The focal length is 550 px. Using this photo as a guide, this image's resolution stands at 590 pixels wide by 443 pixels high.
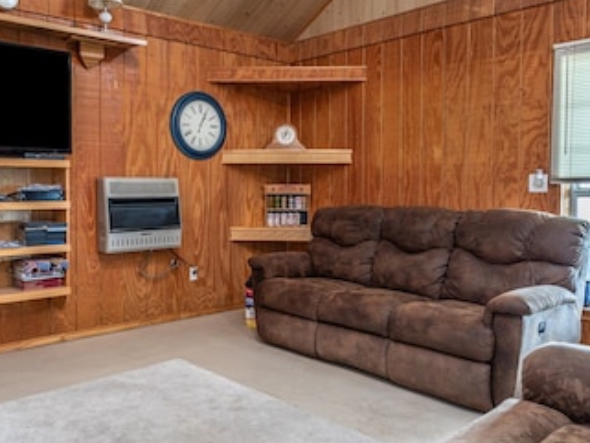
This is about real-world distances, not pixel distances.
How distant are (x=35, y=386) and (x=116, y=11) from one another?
2.88 meters

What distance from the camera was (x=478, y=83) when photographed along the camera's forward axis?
4.12 metres

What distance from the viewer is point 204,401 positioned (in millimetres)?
2973

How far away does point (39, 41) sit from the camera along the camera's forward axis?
3.92 meters

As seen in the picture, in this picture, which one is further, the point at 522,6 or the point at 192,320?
the point at 192,320

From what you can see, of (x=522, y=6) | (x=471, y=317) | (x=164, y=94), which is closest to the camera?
(x=471, y=317)

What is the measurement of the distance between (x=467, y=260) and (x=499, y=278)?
25 centimetres

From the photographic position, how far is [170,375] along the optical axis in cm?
336

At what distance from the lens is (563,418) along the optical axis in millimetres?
1802

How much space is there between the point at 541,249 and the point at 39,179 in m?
3.51

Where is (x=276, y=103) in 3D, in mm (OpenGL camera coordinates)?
(-194, 1197, -5482)

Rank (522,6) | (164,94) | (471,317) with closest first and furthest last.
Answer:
(471,317)
(522,6)
(164,94)

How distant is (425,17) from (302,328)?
2.64m

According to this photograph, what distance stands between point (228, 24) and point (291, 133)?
3.81 feet

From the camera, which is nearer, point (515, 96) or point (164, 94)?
point (515, 96)

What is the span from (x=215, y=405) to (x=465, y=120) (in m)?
2.78

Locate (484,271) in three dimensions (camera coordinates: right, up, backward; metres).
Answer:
(1.20, -0.31, -3.55)

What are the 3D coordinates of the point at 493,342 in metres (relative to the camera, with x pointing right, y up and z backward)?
(1.02, -0.63, -2.90)

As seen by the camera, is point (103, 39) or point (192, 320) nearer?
point (103, 39)

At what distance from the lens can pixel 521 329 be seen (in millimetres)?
2839

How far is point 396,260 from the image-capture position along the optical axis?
3980mm

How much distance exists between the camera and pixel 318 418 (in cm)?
282

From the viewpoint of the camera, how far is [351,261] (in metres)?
4.20
